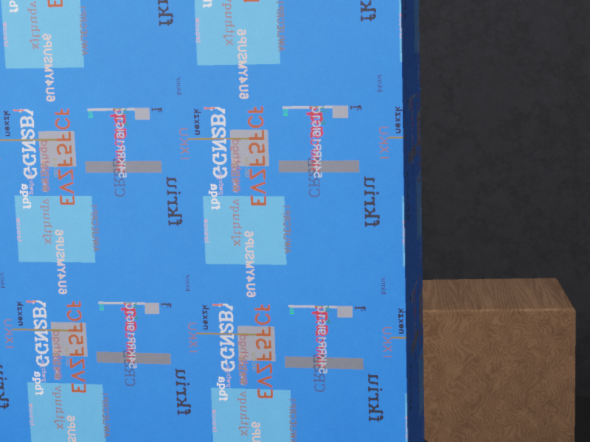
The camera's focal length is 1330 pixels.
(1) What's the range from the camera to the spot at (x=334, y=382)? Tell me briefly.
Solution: Approximately 400 millimetres.
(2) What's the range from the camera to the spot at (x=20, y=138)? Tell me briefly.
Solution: Approximately 404 millimetres.
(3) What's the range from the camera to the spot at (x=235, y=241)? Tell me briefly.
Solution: Approximately 397 millimetres.
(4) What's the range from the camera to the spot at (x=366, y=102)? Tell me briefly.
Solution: Approximately 382 millimetres.
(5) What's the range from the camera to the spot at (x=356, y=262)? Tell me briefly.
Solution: Approximately 392 millimetres.
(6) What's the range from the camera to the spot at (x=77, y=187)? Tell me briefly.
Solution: Approximately 404 millimetres.
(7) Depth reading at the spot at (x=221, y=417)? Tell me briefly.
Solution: Somewhere near 409 millimetres.
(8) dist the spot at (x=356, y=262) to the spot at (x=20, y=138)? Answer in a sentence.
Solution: They're about 109 millimetres apart.
